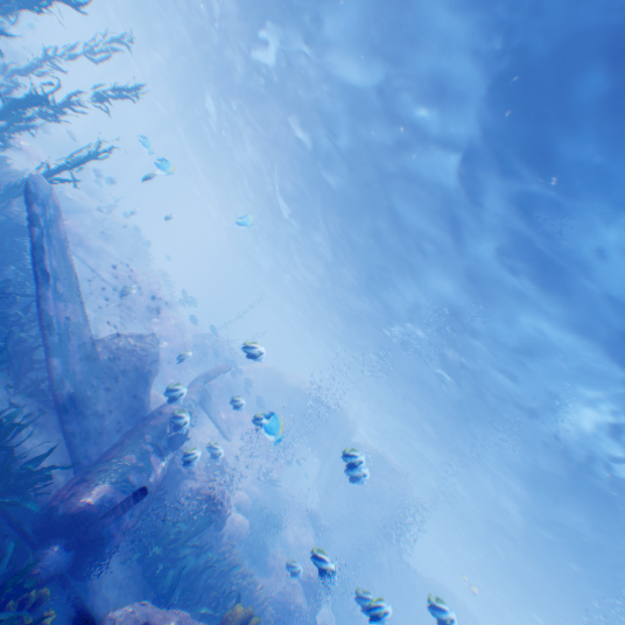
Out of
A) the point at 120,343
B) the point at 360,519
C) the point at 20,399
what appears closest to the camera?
the point at 20,399

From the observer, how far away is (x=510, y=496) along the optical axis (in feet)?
73.1

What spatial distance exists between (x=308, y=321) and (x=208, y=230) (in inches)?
1501

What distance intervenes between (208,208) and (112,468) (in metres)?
54.0

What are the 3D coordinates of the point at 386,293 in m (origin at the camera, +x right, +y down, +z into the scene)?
(4.19, -1.08, 21.05)

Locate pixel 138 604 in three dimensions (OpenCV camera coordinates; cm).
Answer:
(-251, 420, 532)

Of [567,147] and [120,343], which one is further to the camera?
[120,343]

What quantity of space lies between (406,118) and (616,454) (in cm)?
1356

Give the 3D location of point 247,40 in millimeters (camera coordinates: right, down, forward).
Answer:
(-3146, -13261, 18373)

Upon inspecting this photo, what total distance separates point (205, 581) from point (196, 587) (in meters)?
0.27

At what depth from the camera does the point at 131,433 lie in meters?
8.68

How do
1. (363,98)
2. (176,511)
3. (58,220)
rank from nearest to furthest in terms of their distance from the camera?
(58,220), (176,511), (363,98)

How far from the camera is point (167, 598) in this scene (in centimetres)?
672

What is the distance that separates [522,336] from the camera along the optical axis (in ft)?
44.4

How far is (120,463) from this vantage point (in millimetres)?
7136

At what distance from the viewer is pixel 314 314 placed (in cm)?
3784

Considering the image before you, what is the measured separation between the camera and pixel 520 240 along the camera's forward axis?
11.3m

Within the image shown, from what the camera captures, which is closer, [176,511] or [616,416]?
[176,511]

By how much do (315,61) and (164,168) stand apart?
10.4 metres

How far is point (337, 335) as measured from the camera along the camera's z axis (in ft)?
114

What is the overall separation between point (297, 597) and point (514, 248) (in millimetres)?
13924

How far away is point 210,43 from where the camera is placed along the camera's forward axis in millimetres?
22308

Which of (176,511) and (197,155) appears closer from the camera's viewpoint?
(176,511)
